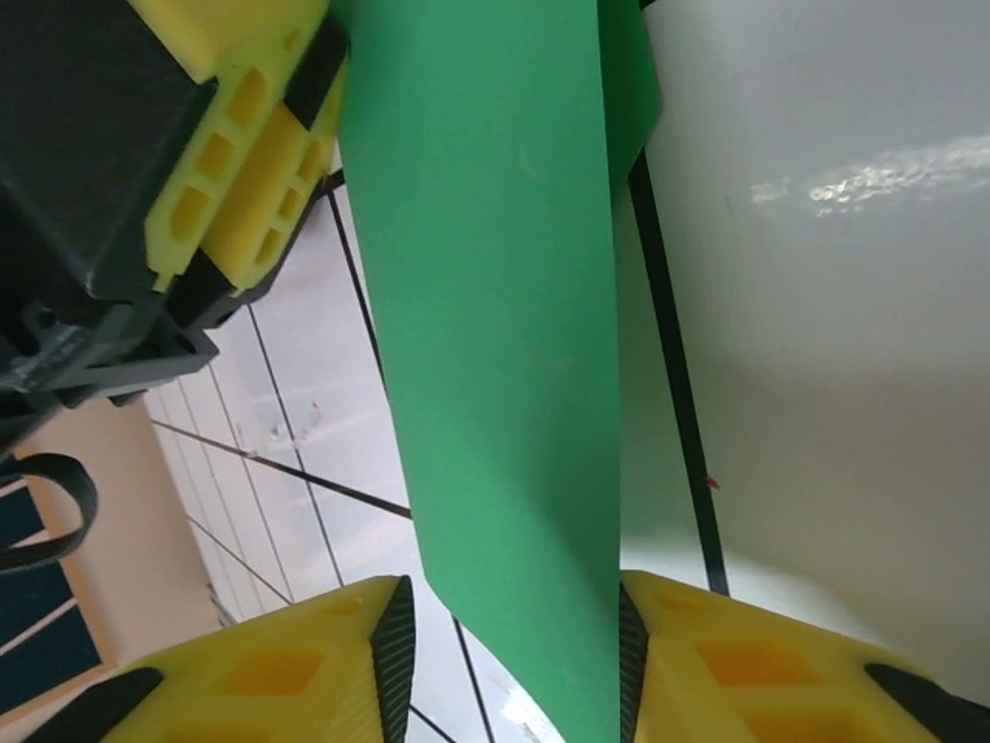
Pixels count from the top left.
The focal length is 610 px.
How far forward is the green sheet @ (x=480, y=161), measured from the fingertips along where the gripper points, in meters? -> Roughly 0.037 m.
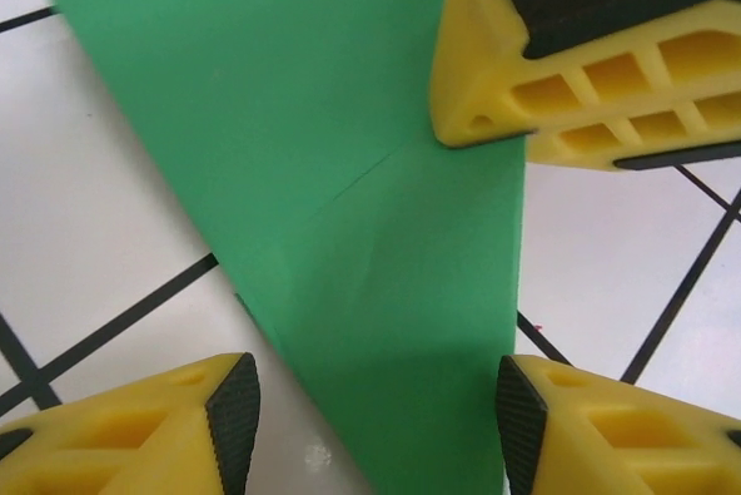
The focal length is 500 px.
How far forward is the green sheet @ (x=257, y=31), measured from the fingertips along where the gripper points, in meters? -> Roughly 0.068 m.
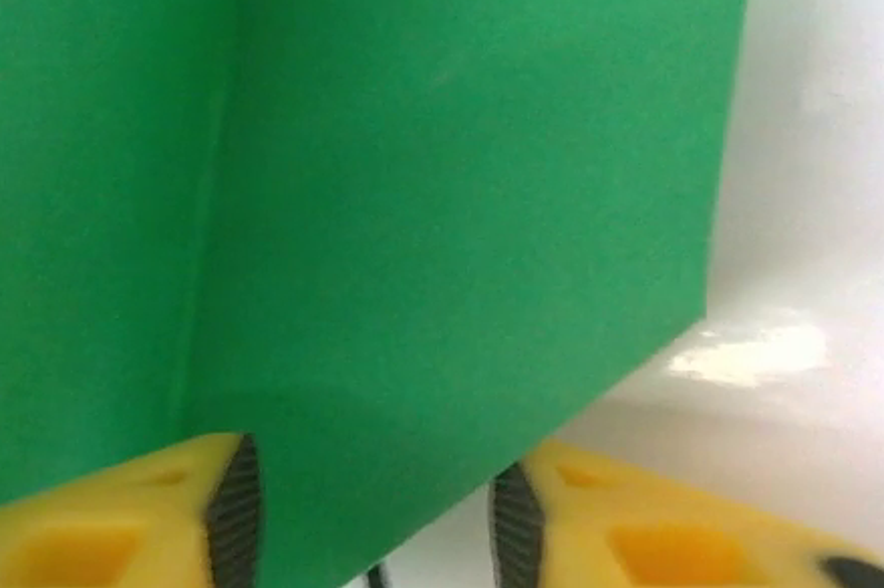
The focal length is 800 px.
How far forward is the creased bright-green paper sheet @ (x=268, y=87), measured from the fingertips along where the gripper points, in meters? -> Roughly 0.047 m.
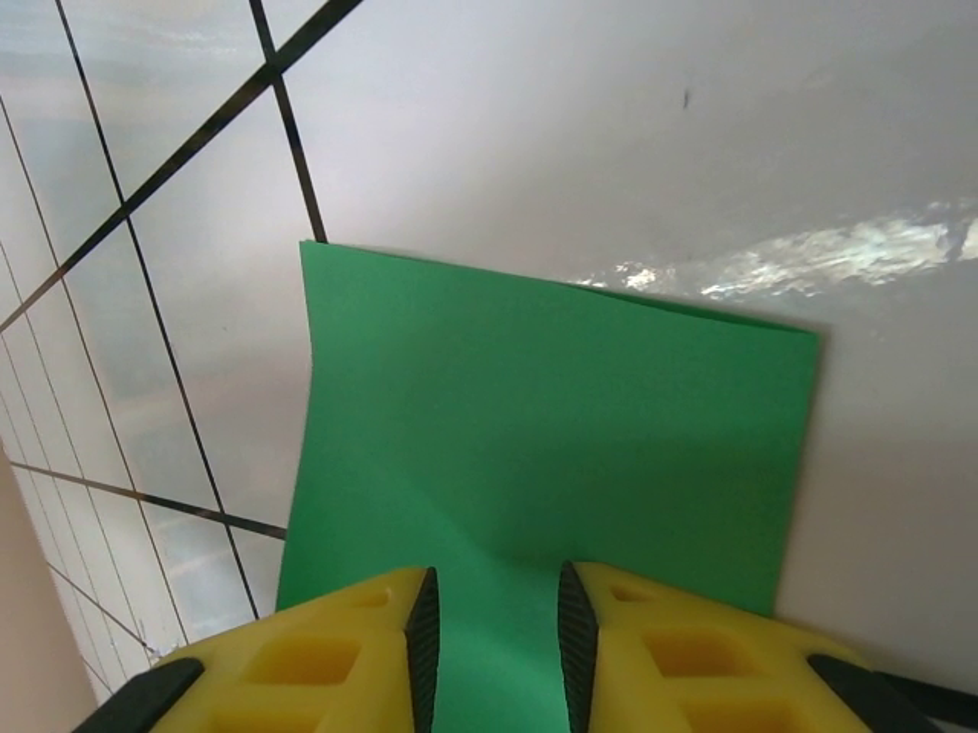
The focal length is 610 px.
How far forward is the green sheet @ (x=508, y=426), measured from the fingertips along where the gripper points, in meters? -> Roughly 0.012 m.
